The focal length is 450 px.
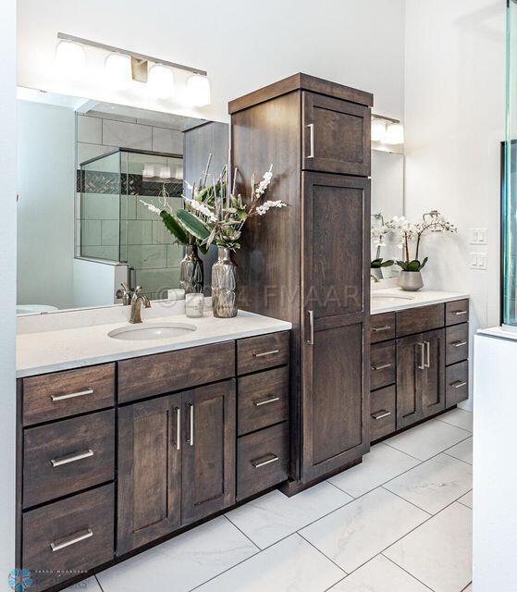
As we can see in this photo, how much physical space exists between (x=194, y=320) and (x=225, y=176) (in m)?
0.82

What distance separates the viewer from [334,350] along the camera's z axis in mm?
2207

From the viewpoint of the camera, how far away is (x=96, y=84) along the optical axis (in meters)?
2.12

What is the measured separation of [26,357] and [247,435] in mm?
961

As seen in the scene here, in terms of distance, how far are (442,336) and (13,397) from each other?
259 cm

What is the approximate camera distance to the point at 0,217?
4.26ft

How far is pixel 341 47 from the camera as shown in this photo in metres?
3.07

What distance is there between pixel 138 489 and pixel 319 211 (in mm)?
1405

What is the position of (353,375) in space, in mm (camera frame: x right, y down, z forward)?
(492, 409, 2307)

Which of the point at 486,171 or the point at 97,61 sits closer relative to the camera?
the point at 97,61

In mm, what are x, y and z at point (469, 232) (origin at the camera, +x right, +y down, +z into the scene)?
(1529, -459, 3236)

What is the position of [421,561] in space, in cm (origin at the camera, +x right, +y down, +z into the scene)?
(63, 103, 174)

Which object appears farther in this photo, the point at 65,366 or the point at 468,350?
the point at 468,350

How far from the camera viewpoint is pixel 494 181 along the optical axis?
308 cm

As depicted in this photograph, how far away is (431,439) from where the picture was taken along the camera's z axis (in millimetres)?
2809

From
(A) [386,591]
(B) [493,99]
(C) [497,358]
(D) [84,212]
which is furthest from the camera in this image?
(B) [493,99]

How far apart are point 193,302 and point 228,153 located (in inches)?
33.8

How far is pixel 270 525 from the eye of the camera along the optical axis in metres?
1.94

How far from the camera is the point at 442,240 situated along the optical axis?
11.2ft

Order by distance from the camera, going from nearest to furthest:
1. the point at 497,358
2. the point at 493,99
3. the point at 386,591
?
1. the point at 497,358
2. the point at 386,591
3. the point at 493,99

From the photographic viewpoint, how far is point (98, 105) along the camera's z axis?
83.3 inches

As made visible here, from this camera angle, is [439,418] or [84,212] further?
[439,418]

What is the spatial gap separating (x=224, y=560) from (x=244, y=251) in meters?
1.42
